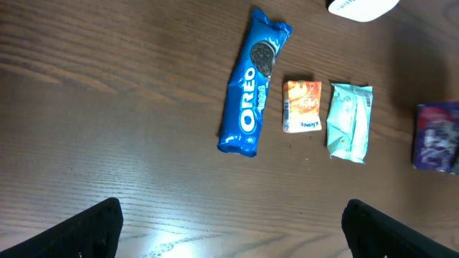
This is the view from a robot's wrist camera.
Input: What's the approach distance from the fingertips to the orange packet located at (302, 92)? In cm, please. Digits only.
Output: 25.0
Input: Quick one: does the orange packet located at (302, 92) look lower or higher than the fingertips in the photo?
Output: higher
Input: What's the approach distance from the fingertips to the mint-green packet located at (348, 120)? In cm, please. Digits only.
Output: 25.9
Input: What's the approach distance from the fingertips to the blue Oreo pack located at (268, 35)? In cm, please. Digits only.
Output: 26.1
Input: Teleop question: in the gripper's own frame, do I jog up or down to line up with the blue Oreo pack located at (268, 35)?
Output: up
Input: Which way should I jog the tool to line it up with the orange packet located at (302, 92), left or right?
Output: right
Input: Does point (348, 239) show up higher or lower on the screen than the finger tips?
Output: lower
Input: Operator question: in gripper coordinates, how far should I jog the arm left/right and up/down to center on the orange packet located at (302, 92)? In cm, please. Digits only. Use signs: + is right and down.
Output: (10.1, 2.5)
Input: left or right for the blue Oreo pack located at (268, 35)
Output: right
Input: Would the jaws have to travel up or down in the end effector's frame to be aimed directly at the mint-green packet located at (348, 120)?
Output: down
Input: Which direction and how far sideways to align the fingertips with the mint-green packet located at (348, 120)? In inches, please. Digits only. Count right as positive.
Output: 7.1
